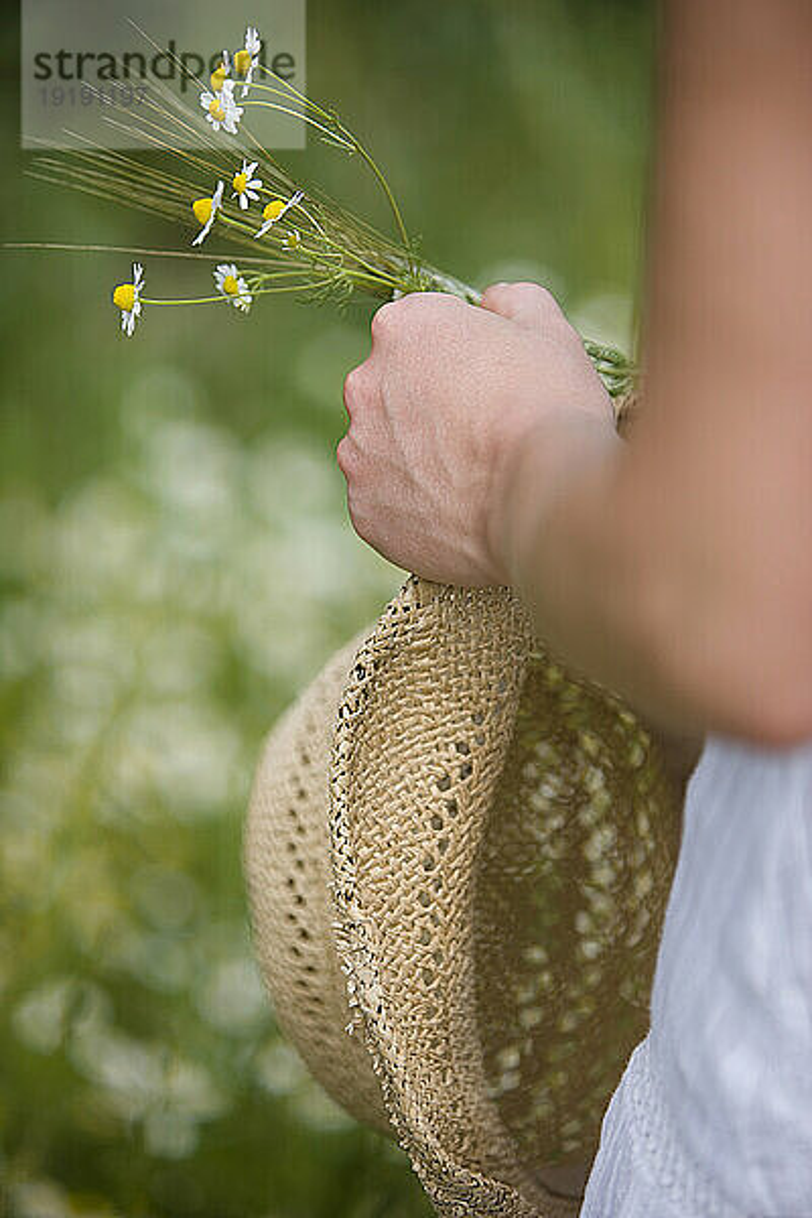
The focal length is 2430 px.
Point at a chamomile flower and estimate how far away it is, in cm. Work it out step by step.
Position in the image: (130, 299)
Opposite edges: (126, 335), (137, 262)
Size in the image = sqrt((137 - 126)^2 + (335 - 262)^2) = 74 px
True size ≈ 2.2 cm
Depth = focal length * true size / size in the image = 2430 * 2.2 / 74 = 72.2 cm
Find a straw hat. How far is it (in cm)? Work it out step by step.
Position in the image: (465, 894)
Opposite edges: (429, 583), (496, 1210)
Size in the image = sqrt((496 - 429)^2 + (1210 - 583)^2) = 631 px
True size ≈ 20.9 cm
Depth = focal length * true size / size in the image = 2430 * 20.9 / 631 = 80.5 cm
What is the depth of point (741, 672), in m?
0.53
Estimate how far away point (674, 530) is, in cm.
53.4
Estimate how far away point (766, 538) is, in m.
0.52
